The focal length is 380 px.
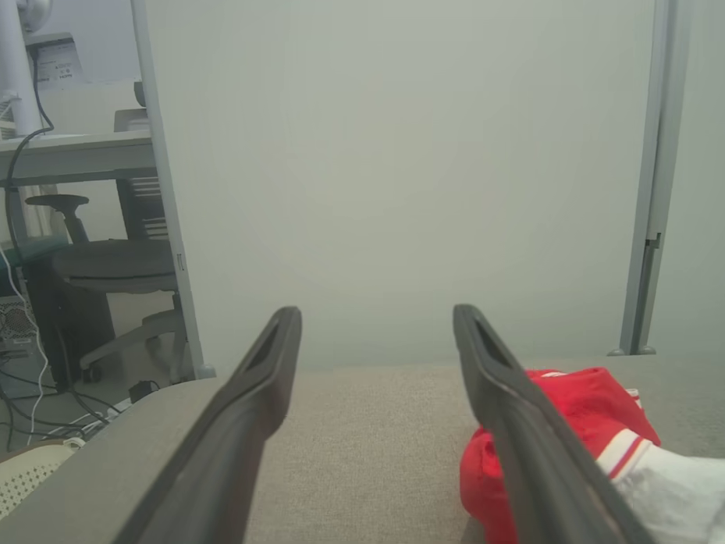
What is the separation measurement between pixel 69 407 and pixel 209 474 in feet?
5.238

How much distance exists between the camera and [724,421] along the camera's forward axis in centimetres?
36.7

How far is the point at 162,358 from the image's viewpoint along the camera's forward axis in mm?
1590

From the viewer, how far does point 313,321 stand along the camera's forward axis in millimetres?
854

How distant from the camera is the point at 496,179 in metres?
0.759

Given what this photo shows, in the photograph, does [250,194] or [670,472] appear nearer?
[670,472]

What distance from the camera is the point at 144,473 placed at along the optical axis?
0.385 meters

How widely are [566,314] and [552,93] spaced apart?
45.5 cm

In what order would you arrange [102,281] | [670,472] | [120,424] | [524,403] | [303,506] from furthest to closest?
[102,281]
[120,424]
[303,506]
[670,472]
[524,403]

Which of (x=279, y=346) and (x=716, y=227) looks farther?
(x=716, y=227)

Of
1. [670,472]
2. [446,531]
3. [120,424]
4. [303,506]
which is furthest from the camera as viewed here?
[120,424]

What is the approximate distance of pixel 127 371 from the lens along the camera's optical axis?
5.110 ft

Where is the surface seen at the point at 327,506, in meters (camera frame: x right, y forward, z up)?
(-0.028, 0.316, -0.189)

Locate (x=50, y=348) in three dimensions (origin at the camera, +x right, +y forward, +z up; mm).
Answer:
(-986, 1250, -242)

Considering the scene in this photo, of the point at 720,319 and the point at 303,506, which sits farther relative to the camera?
the point at 720,319

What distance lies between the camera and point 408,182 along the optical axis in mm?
770

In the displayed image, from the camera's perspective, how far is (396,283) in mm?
825

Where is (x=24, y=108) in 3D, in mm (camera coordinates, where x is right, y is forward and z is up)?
(-738, 842, 357)

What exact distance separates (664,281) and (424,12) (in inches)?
29.07

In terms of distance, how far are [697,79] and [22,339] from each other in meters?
1.861

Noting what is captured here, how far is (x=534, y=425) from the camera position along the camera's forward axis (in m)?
0.066

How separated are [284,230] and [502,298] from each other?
482mm
